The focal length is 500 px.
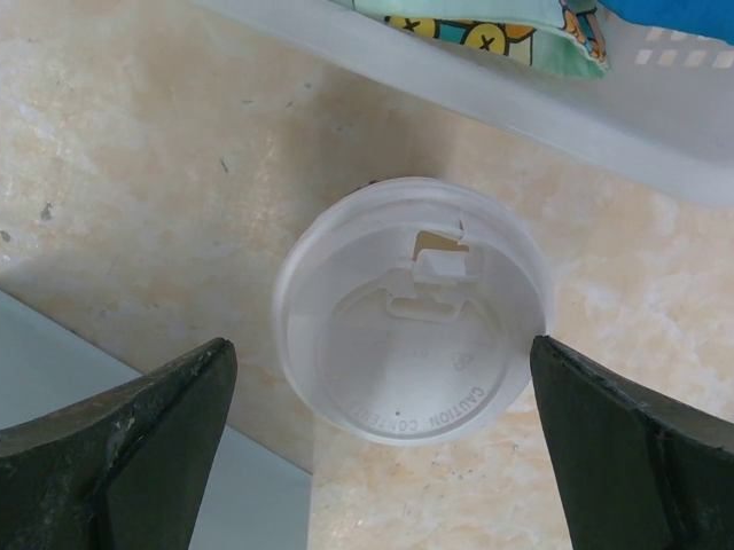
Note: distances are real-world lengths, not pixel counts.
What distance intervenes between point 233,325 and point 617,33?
240 millimetres

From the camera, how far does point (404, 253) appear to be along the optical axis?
0.442 ft

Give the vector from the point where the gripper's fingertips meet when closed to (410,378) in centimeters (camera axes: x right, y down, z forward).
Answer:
(0.8, 1.0, 0.3)

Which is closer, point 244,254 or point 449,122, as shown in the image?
point 449,122

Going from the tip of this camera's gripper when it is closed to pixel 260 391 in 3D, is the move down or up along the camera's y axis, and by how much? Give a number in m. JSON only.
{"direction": "down", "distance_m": 0.046}

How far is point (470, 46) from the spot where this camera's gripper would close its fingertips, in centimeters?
9.7

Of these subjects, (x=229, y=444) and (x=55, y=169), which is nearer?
(x=55, y=169)

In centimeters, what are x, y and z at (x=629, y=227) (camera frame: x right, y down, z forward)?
(14.3, -2.6, 26.1)

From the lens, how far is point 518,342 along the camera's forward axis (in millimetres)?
147

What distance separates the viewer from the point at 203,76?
0.23m

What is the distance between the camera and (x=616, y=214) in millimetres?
259

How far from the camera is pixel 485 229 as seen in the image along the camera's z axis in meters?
0.14

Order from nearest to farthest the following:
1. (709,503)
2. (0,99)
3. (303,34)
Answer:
1. (709,503)
2. (303,34)
3. (0,99)

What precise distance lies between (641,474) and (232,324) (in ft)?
0.75

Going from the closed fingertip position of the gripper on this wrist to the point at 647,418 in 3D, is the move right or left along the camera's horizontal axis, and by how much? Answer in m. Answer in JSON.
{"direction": "right", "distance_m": 0.044}

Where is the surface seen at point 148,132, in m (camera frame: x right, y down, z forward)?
(-0.104, -0.068, 0.242)

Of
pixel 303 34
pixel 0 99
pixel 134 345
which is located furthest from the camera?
pixel 134 345

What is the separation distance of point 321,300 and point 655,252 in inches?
8.46

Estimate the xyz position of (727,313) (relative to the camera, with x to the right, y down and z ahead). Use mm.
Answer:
(214, 23, 279)

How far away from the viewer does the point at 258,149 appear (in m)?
0.24

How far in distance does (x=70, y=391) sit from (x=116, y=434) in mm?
193

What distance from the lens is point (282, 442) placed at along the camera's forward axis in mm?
301

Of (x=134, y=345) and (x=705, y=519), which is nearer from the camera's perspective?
(x=705, y=519)

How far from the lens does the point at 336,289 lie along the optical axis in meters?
0.14

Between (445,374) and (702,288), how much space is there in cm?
21.1

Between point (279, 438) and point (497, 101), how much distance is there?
0.24 meters

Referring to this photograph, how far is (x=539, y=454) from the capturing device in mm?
309
